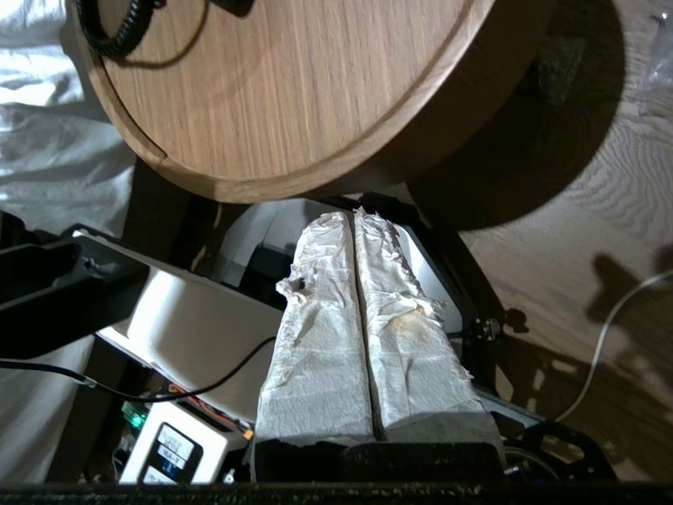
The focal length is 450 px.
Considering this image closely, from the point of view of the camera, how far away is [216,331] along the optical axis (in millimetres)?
394

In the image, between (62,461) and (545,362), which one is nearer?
(545,362)

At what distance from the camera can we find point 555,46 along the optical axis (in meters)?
0.740

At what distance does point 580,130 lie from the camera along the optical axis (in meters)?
0.746

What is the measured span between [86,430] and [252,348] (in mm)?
1071

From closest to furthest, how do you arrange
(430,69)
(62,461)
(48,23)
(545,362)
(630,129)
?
(430,69)
(48,23)
(630,129)
(545,362)
(62,461)

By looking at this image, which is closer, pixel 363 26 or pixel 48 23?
pixel 363 26

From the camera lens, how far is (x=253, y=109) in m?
0.331

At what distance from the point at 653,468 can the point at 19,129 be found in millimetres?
1144

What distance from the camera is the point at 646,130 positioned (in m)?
0.704

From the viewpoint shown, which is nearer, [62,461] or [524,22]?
[524,22]

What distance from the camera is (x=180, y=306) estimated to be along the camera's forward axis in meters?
0.345

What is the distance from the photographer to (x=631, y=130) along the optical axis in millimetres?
712

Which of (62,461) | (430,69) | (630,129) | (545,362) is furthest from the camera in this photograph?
(62,461)

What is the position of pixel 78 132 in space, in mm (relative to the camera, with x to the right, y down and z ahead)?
(-418, -193, 706)

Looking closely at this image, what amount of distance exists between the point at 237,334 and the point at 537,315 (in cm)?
61.3

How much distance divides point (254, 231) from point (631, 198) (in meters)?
0.604

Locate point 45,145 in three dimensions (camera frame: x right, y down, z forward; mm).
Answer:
(-451, -166, 674)

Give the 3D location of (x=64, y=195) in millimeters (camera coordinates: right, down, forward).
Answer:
(-445, -93, 714)

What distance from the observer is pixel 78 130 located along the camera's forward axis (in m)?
0.705

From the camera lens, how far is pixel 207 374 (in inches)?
15.80

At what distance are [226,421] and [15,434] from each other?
82.4 cm

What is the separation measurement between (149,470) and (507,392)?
2.163ft
